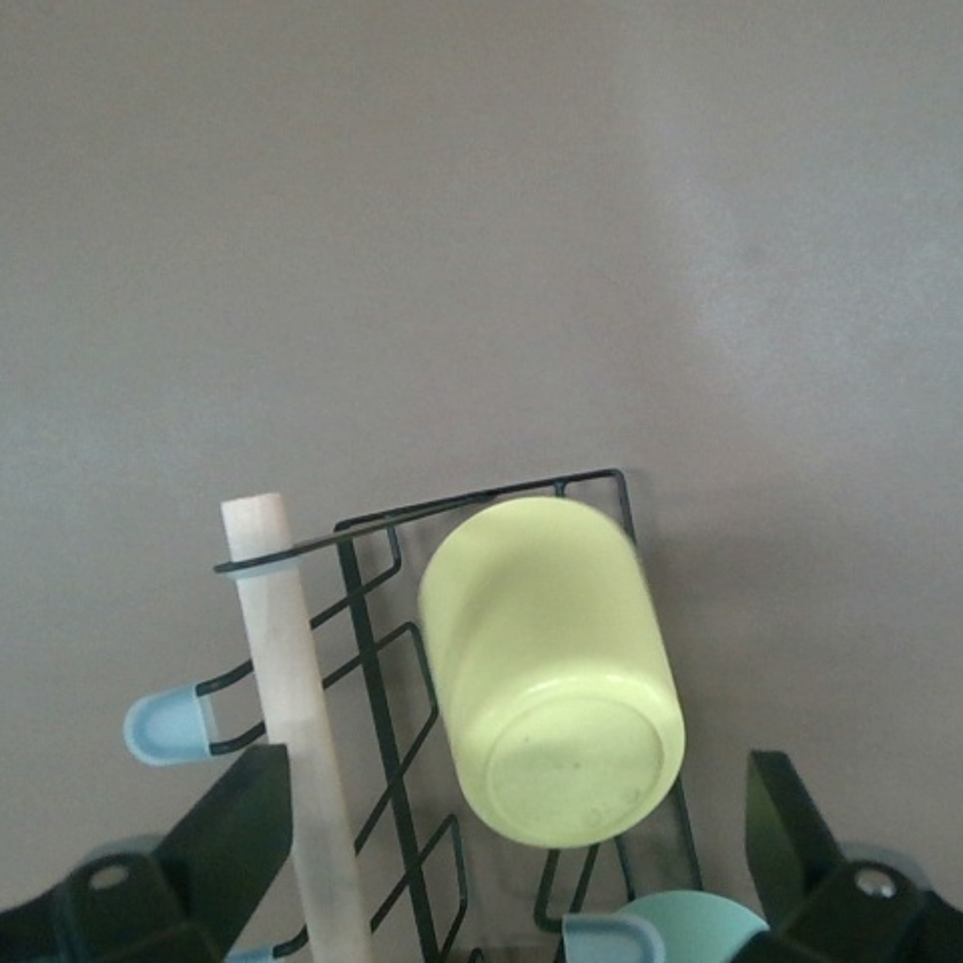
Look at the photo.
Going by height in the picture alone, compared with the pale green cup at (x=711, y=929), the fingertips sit higher.
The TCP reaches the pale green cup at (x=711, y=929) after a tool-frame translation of 5.3 centimeters right, 8.7 centimeters down and 6.6 centimeters forward.
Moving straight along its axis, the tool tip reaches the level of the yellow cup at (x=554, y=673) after 1.5 centimeters.
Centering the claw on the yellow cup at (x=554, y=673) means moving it 0.6 centimeters right and 1.5 centimeters up.
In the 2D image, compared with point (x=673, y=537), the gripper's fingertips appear lower.
